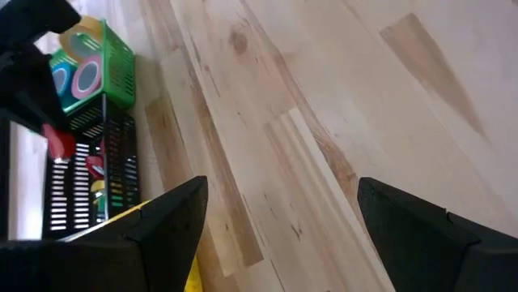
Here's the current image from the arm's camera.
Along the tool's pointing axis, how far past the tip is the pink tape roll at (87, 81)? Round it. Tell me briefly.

9 inches or so.

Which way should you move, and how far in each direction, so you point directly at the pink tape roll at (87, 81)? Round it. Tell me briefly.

Slide 9 inches left and 1 inch up.

